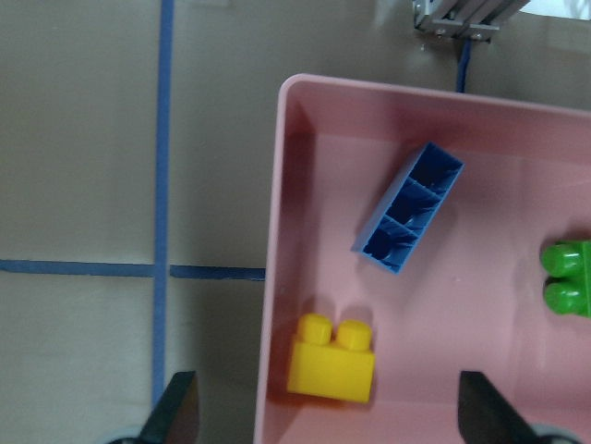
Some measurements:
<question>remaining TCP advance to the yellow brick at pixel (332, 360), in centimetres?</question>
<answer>15.6 cm from the fingertips.</answer>
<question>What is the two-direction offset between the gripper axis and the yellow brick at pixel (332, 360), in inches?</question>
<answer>Move the gripper 0.5 in to the right and 2.5 in down.</answer>
